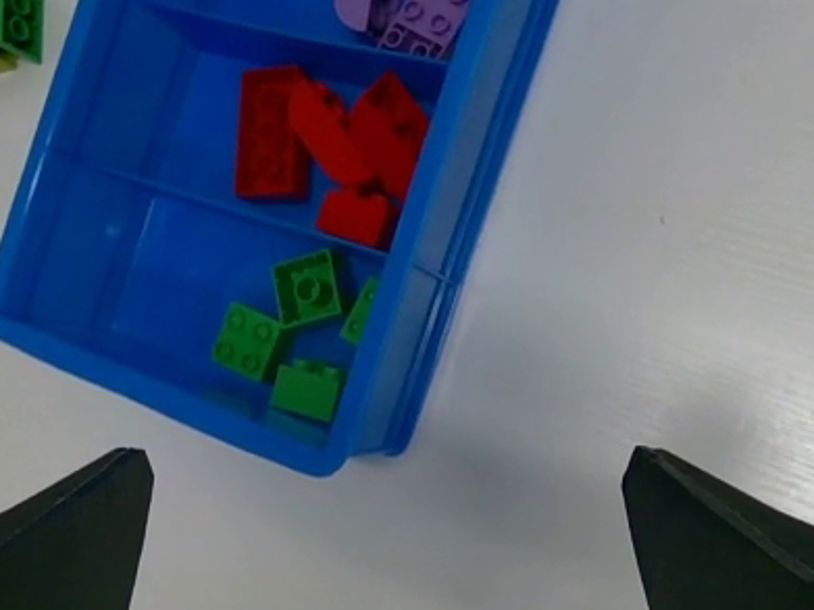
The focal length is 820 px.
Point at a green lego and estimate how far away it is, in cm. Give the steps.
Position in the image: (307, 280)
Endpoints: (302, 258), (314, 321)
Apparent size = sqrt((314 - 302)^2 + (321 - 258)^2) = 64 px
Physical size: about 3.2 cm
Distance from the camera = focal length * physical size / apparent size = 820 * 3.2 / 64 = 41.0 cm
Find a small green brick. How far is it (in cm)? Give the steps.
Position in the image: (246, 346)
Endpoints: (238, 371), (261, 313)
Apparent size = sqrt((261 - 238)^2 + (371 - 313)^2) = 62 px
Physical size: about 3.0 cm
Distance from the camera = focal length * physical size / apparent size = 820 * 3.0 / 62 = 39.7 cm
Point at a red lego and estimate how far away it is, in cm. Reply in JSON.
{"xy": [273, 169], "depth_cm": 39.5}
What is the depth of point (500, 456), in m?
0.374
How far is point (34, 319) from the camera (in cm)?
39.8
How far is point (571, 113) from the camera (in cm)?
37.6
